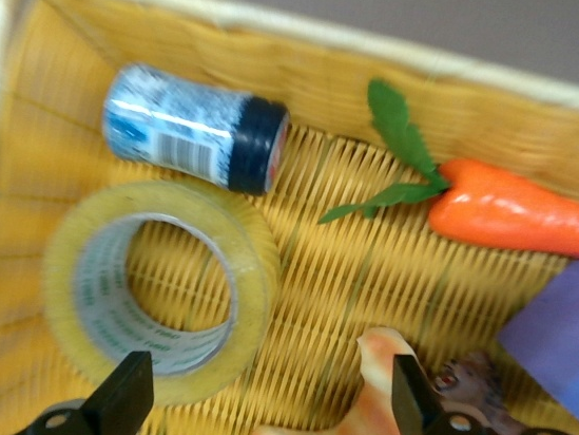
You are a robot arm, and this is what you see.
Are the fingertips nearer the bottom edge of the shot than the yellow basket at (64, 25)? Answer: yep
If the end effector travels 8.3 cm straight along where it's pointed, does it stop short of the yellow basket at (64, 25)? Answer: nope
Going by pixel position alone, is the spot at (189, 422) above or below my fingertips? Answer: below
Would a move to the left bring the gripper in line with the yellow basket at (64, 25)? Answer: yep
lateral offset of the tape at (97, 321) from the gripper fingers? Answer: 9.4 cm left
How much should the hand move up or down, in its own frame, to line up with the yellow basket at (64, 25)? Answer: 14.5 cm up
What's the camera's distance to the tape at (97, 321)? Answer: about 20.8 cm
